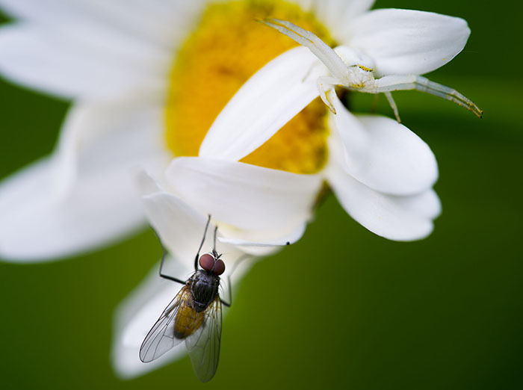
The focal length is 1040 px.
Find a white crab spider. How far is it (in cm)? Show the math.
Position in the image: (363, 72)
Endpoints: (261, 22), (481, 116)
Size in the image = √((481 - 261)² + (116 - 22)²) = 239 px
True size ≈ 1.9 cm
Depth = focal length · true size / size in the image = 1040 · 1.9 / 239 = 8.3 cm
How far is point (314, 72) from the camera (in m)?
0.09
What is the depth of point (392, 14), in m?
0.08
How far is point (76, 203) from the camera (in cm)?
11.1
